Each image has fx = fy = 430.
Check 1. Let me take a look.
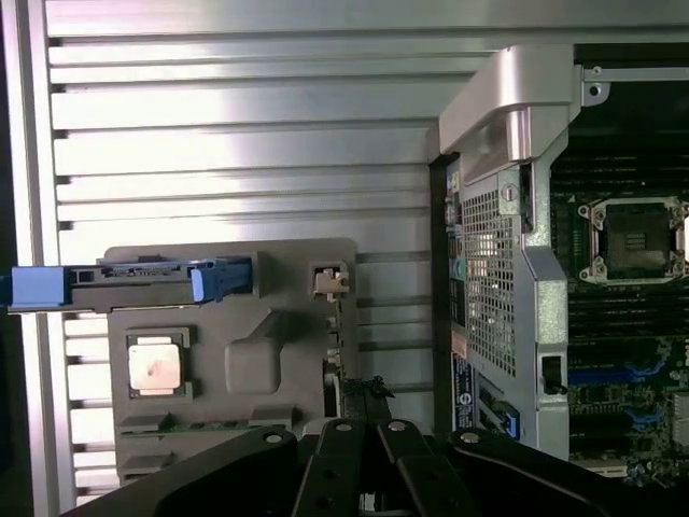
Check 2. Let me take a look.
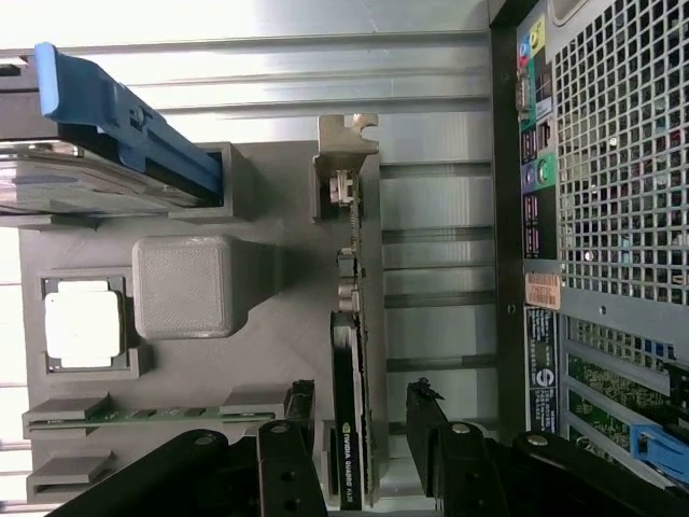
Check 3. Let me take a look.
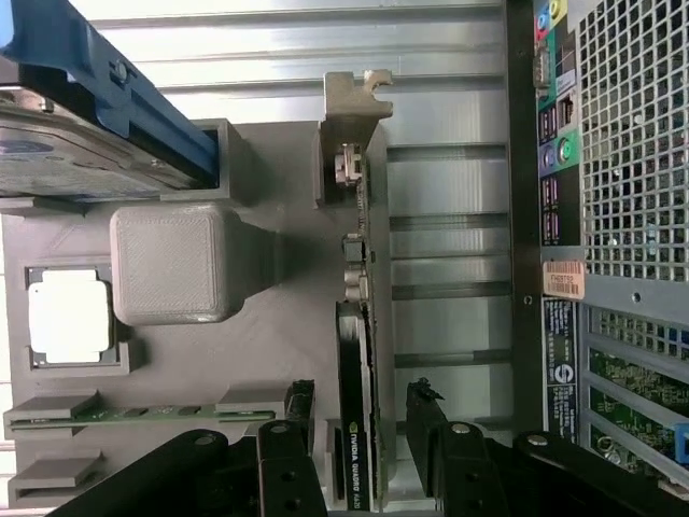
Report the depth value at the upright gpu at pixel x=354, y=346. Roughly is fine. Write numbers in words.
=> one hundred sixty-four millimetres
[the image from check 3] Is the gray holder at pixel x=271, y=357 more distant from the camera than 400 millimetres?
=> no
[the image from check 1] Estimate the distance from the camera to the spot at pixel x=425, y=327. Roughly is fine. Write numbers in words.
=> three hundred eighty-five millimetres
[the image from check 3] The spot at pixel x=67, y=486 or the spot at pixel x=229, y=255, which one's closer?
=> the spot at pixel x=229, y=255
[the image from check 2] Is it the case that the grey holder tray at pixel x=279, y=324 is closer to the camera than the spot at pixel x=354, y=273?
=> no
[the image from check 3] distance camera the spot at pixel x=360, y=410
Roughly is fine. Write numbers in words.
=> one hundred sixty-four millimetres
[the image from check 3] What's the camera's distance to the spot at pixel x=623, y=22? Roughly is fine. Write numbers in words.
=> one hundred fifty-seven millimetres
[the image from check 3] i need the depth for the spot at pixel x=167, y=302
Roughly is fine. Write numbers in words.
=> ninety-nine millimetres
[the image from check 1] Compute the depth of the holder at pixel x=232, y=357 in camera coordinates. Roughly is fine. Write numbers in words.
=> two hundred thirty-four millimetres
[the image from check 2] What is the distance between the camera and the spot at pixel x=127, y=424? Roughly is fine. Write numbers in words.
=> two hundred thirty millimetres
